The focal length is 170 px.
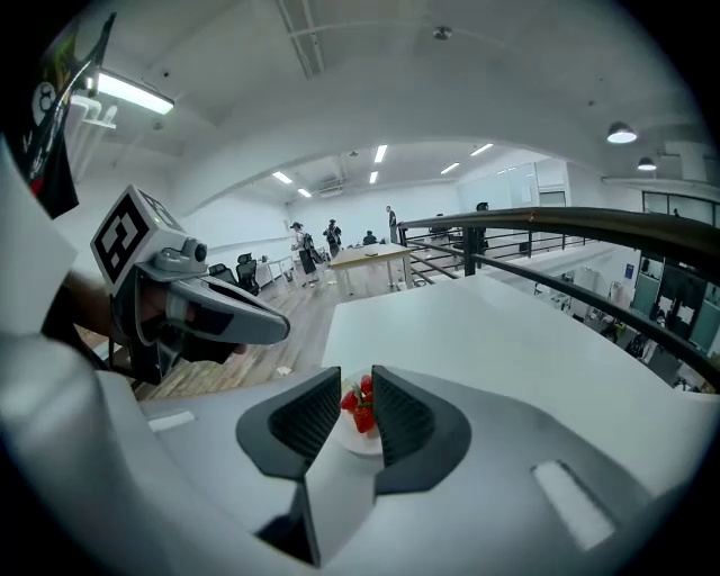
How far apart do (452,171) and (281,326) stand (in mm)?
6869

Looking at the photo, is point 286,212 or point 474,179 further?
point 286,212

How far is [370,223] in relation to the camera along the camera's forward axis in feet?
17.568

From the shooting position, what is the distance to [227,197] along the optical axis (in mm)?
3363

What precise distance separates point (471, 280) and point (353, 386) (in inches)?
22.54

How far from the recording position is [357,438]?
0.184 meters

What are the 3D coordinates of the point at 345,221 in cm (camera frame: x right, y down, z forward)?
(-39.1, -208.2, 533.3)

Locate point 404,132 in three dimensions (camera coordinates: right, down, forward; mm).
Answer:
(644, -2106, 1819)

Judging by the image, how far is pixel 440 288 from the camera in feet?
1.886

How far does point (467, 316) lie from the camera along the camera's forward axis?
0.390 meters

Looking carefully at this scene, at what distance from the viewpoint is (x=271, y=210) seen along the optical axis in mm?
5303

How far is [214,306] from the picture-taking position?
0.106 meters

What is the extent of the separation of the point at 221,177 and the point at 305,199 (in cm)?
342.5

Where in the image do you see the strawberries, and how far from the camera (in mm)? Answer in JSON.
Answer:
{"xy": [361, 406], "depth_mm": 208}

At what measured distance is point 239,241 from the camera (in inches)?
151.14

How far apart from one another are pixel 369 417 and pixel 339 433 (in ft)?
0.182

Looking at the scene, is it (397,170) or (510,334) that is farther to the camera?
(397,170)

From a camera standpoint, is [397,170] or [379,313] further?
[397,170]
